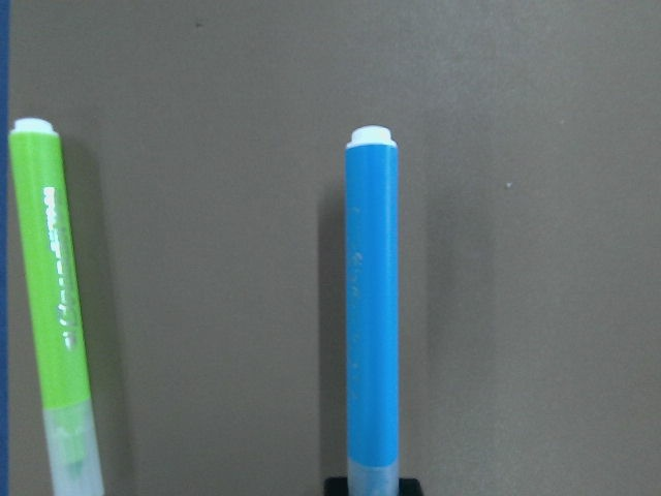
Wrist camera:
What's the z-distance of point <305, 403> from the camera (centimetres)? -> Roughly 16.5 cm from the viewpoint.
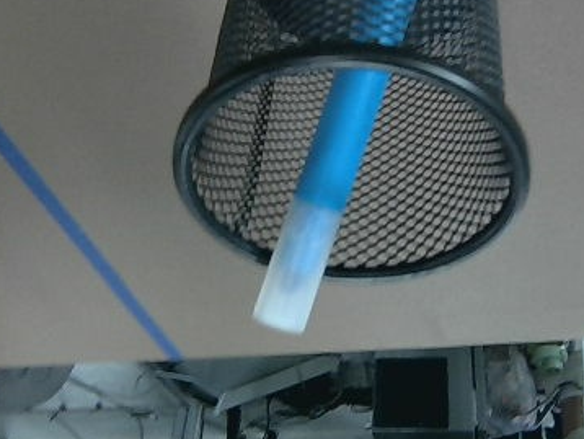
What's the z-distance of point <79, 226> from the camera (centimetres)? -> Roughly 39.1 cm from the viewpoint.
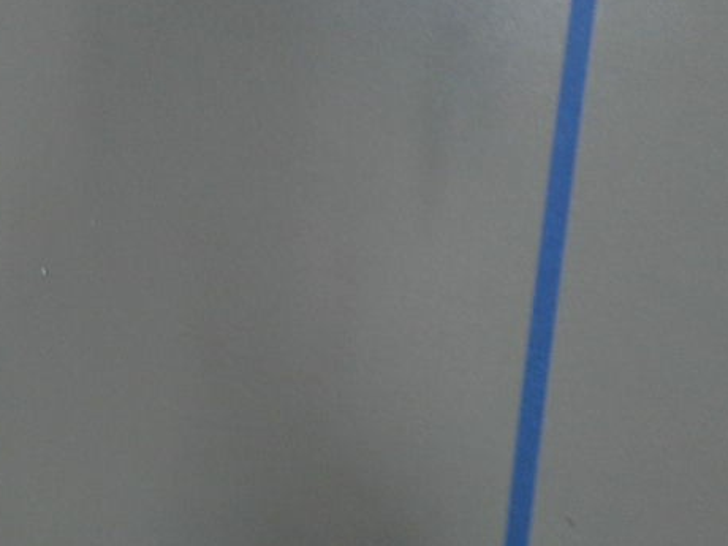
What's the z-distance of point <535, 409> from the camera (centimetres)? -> Roughly 29.6 cm from the viewpoint.
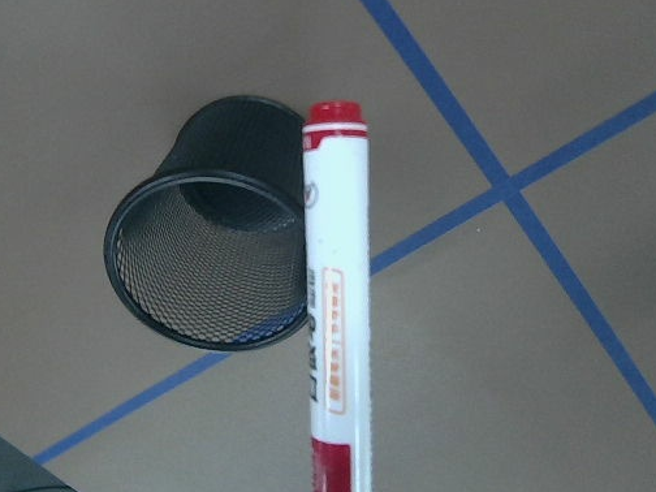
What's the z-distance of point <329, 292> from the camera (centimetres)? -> Roughly 12.7 cm from the viewpoint.
